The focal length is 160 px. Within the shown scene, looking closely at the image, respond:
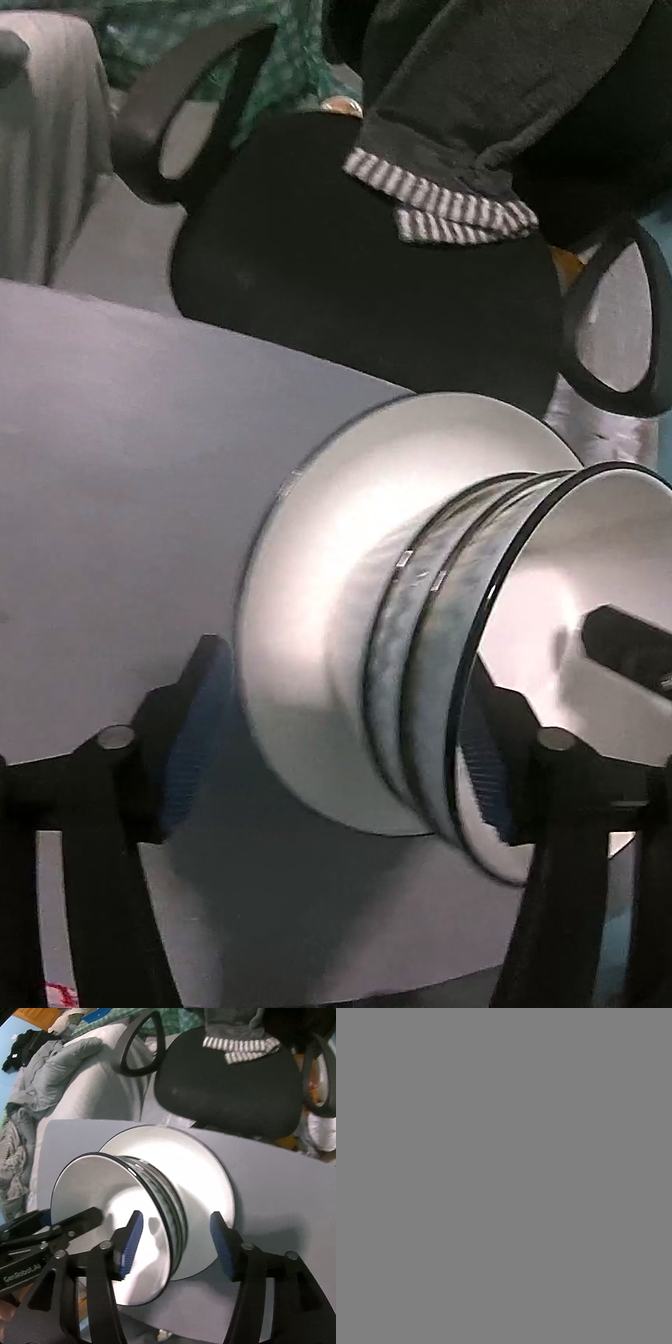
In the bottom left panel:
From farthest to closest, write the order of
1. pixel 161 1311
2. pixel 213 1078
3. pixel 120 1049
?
pixel 213 1078 → pixel 120 1049 → pixel 161 1311

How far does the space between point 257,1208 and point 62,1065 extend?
0.914 meters

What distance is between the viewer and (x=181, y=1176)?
6.29 inches

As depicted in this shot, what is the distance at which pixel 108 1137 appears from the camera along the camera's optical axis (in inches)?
9.04

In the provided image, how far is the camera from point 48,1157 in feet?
0.971

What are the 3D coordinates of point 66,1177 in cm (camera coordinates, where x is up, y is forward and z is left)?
(-0.1, 10.6, 7.8)

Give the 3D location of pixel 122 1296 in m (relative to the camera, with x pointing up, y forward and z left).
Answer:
(-0.086, 0.087, 0.034)

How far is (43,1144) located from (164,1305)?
442 millimetres

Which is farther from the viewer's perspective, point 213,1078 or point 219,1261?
point 213,1078

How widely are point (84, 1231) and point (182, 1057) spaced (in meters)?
0.534

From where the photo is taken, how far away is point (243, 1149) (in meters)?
0.169

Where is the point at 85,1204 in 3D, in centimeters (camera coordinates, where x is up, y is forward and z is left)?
(-2.7, 13.2, 7.7)

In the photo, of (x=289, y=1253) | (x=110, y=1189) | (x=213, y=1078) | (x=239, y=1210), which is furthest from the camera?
(x=213, y=1078)

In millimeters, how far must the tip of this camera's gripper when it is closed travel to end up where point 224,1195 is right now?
49

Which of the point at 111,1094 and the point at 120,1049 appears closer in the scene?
the point at 120,1049

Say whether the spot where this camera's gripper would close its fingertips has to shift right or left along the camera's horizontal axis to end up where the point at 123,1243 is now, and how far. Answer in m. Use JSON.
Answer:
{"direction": "left", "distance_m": 0.033}

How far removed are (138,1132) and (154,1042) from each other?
1.249 meters

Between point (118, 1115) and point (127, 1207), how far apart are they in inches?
32.73

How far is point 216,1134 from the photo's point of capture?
179mm

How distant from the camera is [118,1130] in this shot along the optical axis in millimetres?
223

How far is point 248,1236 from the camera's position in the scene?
168 mm

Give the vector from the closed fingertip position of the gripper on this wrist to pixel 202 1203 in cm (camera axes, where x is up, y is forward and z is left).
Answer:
(0.9, 2.2, -2.6)

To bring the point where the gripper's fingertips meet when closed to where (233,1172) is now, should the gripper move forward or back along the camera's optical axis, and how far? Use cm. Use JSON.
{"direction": "forward", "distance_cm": 4.5}

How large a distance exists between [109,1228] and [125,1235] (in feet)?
0.216

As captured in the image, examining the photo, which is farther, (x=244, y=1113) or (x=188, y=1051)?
(x=188, y=1051)

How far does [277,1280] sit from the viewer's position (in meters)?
0.057

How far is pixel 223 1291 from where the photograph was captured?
17.8 cm
